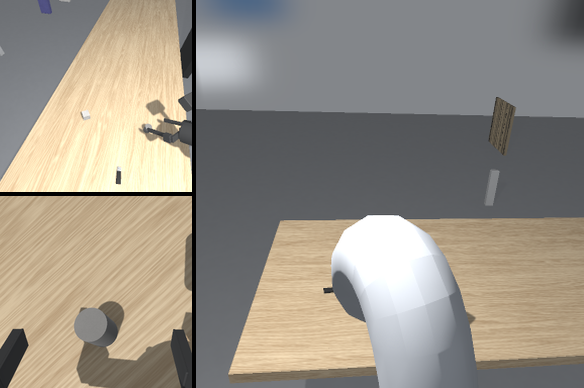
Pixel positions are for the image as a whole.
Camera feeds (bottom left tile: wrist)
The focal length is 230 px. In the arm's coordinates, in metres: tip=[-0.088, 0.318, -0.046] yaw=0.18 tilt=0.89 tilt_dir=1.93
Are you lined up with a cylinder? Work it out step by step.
Cylinder: at (95, 327)
Spot straight below the gripper: (120, 347)
Gap right in the picture ≈ -0.010 m
Gap up in the picture ≈ 0.011 m
Picture right, in the arm's axes = (cos(yaw), sin(yaw)) = (cos(0.18), sin(0.18)) = (0.984, 0.179)
Picture up, in the arm's axes = (-sin(yaw), cos(yaw)) = (-0.179, 0.984)
Move = gap right × picture right + gap up × picture up = -0.010 × (0.984, 0.179) + 0.011 × (-0.179, 0.984) = (-0.012, 0.009) m
Goal = tip + move = (-0.088, 0.318) + (-0.012, 0.009) = (-0.100, 0.327) m
Distance to move = √((-0.012)² + 0.009²) = 0.015 m
Lined up (within 0.02 m)? 0.015 < 0.02, so yes
